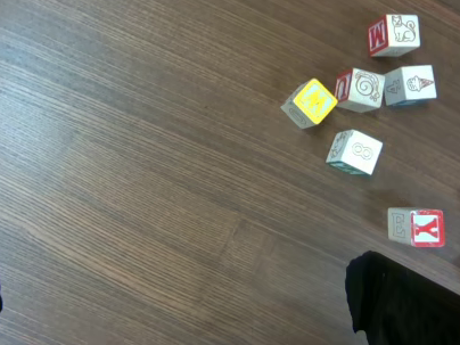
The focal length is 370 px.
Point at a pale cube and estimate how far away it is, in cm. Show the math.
Location: (354, 152)
Edge pixels: (334, 143), (375, 161)
Span in the image = sqrt((375 - 334)**2 + (161 - 143)**2) = 45 px
Actual span ~ 3.7 cm
Depth = focal length * actual span / span in the image = 370 * 3.7 / 45 = 30.4 cm
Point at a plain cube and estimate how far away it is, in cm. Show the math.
Location: (395, 39)
Edge pixels: (394, 15), (394, 56)
Span in the image = 56 - 15 = 41 px
Actual span ~ 3.6 cm
Depth = focal length * actual span / span in the image = 370 * 3.6 / 41 = 32.5 cm
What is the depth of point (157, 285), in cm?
31.7
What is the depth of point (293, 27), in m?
0.353
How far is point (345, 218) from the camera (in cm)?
33.6
